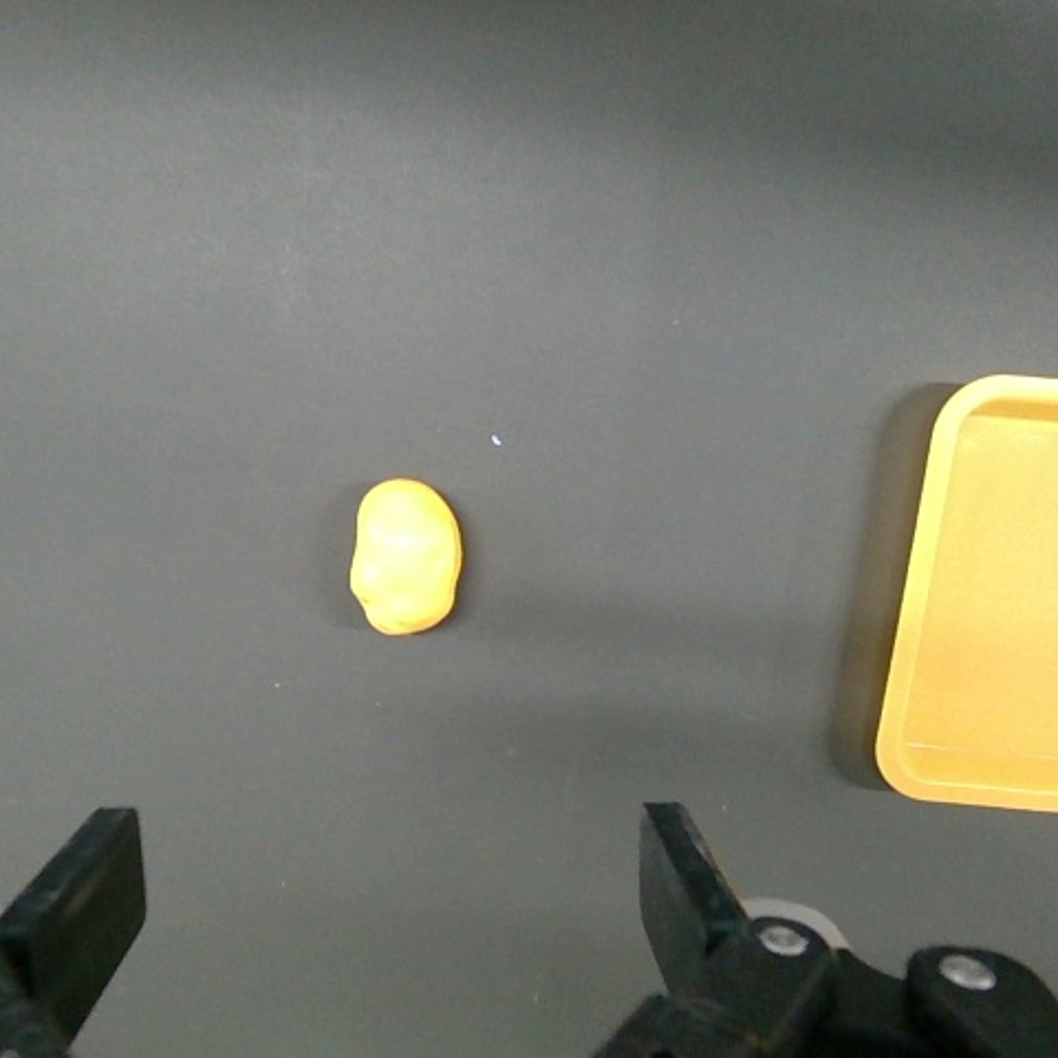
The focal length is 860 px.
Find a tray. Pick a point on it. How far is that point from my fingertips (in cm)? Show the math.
Where the fingertips would meet: at (394, 861), depth ≈ 16.4 cm
Tray: at (1017, 677), depth ≈ 54.1 cm
Ahead = object depth − fingertip depth = 54.1 − 16.4 = 37.7 cm
Right of the fingertips ≈ 37.4 cm
Down from the fingertips ≈ 2.7 cm
Distance = √(ahead² + right² + down²) = √(37.7² + 37.4² + 2.7²) = 53.2 cm
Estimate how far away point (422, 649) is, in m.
0.558
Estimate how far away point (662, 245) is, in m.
0.506
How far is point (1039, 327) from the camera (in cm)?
50.5
